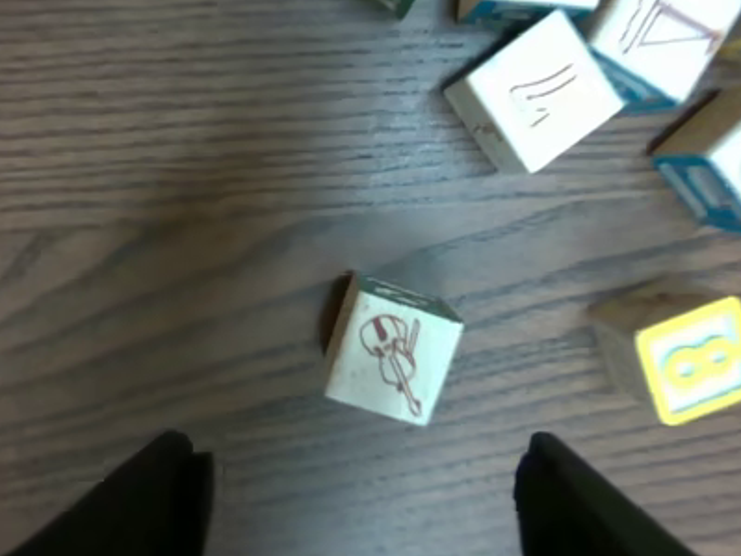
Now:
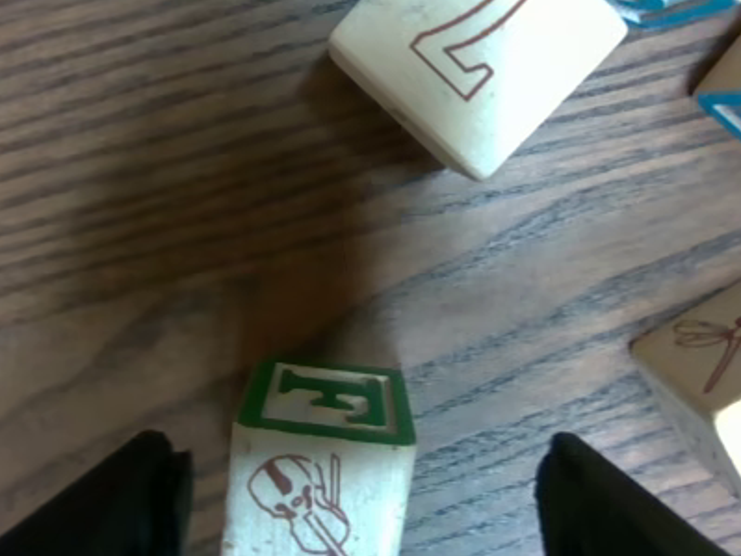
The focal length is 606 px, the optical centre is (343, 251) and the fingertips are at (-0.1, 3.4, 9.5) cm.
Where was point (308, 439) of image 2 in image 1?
[403, 309]
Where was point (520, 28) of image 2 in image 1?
[567, 94]
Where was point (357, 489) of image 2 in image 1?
[425, 346]
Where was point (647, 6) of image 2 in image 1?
[631, 98]
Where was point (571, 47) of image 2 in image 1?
[590, 110]
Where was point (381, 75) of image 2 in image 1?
[488, 103]
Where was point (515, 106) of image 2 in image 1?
[554, 137]
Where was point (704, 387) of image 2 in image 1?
[632, 324]
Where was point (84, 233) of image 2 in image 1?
[258, 168]
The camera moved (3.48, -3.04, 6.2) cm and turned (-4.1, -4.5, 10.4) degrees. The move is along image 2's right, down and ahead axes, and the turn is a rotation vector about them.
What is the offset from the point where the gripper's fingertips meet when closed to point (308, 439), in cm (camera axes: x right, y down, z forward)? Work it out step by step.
In image 1: (403, 309)
Lens distortion: small
With the camera's turn undone = (403, 309) rotated by (4.1, 4.5, -10.4) degrees = (457, 250)
Shift in y = 250 - 439 = -189 px
Pixels from centre = 250 - 251 = -1 px
Depth = (focal length * move down - pixels from centre * move ahead) / shift = (606 * (-3.04) - (-1) * 6.2) / (-189) = (-1842.24 - (-6.2)) / (-189) = -1836.04 / (-189) = 9.7 cm
Right of the camera = (x - centre x) * depth / focal length = (308 - 343) * 9.7 / 606 = -0.6 cm
Down from the camera = (y - centre y) * depth / focal length = (439 - 251) * 9.7 / 606 = 3.0 cm
Offset = (right, down, depth) - fingertips = (-0.6, 3.0, 9.7) - (-0.1, 3.4, 9.5) = (-0.5, -0.4, 0.2) cm
Would the fingertips close on that exact spot? yes
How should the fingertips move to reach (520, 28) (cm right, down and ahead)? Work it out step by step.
In image 1: (567, 94)
Lens distortion: small
With the camera's turn undone = (567, 94) rotated by (4.1, 4.5, -10.4) degrees = (590, -4)
Shift in x = 590 - 520 = 70 px
Pixels from centre = 590 - 343 = 247 px
Depth = (focal length * move right - pixels from centre * move ahead) / shift = (606 * 3.48 - 247 * 6.2) / 70 = (2108.88 - 1531.4) / 70 = 577.48 / 70 = 8.2 cm
Right of the camera = (x - centre x) * depth / focal length = (520 - 343) * 8.2 / 606 = 2.4 cm
Down from the camera = (y - centre y) * depth / focal length = (28 - 251) * 8.2 / 606 = -3.0 cm
Offset = (right, down, depth) - fingertips = (2.4, -3.0, 8.2) - (-0.1, 3.4, 9.5) = (2.5, -6.4, -1.3) cm
Would the fingertips close on that exact spot? no
